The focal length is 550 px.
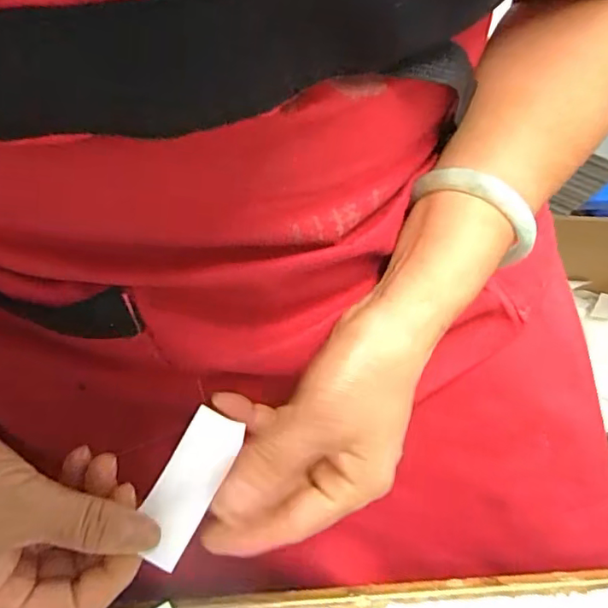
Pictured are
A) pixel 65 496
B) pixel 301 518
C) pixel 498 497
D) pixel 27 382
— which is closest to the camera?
pixel 65 496

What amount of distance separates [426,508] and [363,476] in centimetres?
15.9

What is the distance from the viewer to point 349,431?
0.233m

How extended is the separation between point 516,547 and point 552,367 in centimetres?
12.6

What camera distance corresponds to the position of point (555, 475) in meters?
0.376

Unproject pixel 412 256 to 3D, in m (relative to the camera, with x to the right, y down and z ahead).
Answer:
(0.054, -0.024, 0.271)

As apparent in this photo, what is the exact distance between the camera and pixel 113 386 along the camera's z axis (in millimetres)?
327

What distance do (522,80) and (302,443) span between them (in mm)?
204

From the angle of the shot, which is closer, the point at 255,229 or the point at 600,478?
the point at 255,229

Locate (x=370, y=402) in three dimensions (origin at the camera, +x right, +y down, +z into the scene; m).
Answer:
(0.029, 0.043, 0.239)

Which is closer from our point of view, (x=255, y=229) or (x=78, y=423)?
(x=255, y=229)

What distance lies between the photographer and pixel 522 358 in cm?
36.5

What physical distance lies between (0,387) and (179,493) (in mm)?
129

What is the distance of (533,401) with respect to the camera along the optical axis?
14.41 inches

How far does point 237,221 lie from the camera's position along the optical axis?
238 mm

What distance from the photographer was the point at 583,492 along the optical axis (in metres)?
0.385

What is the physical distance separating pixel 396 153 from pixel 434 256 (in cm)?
5.5

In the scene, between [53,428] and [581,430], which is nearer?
[53,428]

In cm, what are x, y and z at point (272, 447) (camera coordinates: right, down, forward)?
(-1.3, 6.1, 23.1)

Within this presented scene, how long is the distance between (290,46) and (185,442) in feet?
0.618

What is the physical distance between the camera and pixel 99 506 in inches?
9.35

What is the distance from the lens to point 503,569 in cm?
37.3

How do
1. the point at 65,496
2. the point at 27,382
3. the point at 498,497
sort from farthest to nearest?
the point at 498,497
the point at 27,382
the point at 65,496
